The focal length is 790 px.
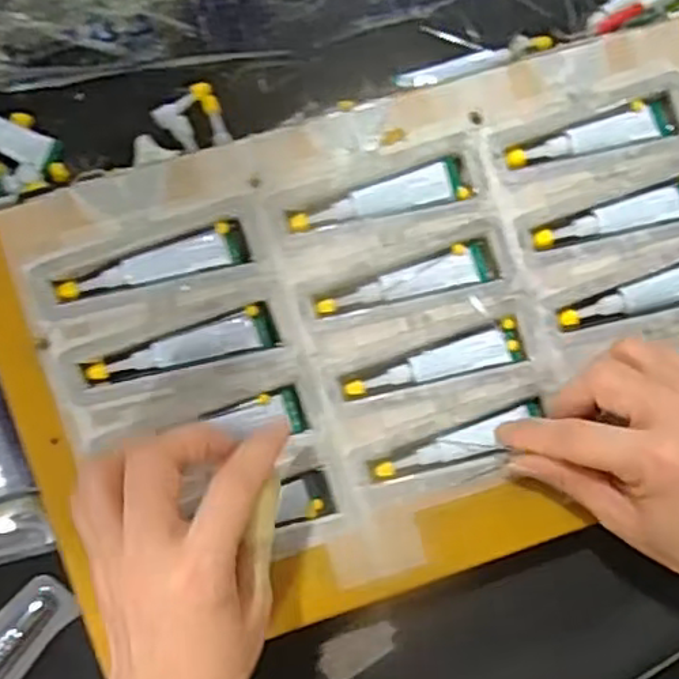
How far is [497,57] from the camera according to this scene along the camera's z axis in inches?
16.71

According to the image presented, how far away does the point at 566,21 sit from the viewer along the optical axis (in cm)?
45.2

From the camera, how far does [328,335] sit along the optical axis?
0.379 meters

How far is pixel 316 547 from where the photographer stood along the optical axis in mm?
362

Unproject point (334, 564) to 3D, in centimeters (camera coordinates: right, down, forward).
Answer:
(-0.2, 10.6, 36.0)

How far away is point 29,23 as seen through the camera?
441 mm

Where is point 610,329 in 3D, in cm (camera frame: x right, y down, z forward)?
(13.3, -0.3, 38.5)

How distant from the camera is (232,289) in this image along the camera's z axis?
386 millimetres

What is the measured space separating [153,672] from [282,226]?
8.21 inches

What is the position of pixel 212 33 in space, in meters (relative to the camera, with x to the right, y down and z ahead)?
(-0.062, -0.150, 0.445)

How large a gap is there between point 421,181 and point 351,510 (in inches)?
6.36

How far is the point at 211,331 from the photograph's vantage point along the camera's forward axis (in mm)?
381

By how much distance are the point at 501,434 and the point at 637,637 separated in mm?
151

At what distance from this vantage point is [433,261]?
0.392 meters

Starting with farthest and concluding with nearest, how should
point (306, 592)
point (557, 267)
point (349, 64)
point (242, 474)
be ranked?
point (349, 64)
point (557, 267)
point (306, 592)
point (242, 474)

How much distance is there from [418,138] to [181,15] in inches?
5.60

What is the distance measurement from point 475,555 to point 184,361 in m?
0.165

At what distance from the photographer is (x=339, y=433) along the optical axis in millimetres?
370

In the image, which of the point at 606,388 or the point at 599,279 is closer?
the point at 606,388

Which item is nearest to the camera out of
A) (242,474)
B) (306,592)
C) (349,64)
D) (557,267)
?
(242,474)

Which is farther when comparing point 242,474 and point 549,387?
point 549,387

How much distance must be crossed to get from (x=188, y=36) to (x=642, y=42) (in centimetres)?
22.8

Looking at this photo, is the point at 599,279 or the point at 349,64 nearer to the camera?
the point at 599,279
